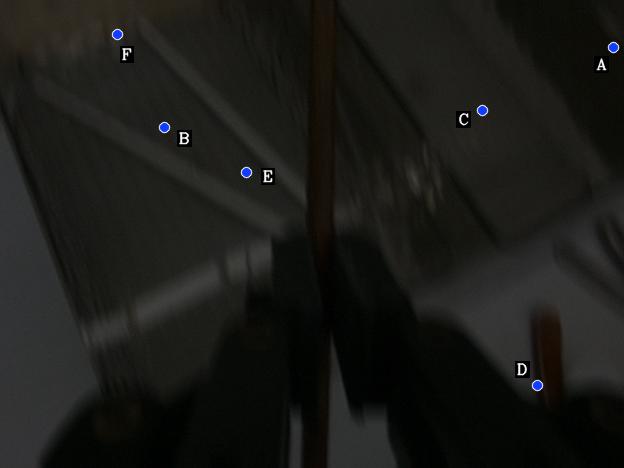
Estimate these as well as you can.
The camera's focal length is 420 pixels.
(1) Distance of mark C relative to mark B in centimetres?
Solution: 22.9 centimetres
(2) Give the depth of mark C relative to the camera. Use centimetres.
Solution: 32.1 centimetres
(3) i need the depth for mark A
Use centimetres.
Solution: 27.9 centimetres
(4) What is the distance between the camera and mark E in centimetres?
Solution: 26.9 centimetres
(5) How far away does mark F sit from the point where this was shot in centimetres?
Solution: 28.8 centimetres
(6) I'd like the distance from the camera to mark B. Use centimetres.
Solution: 27.0 centimetres
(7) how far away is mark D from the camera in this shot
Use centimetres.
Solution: 25.9 centimetres
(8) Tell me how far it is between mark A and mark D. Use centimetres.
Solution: 21.7 centimetres
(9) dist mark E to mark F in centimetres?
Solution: 14.0 centimetres
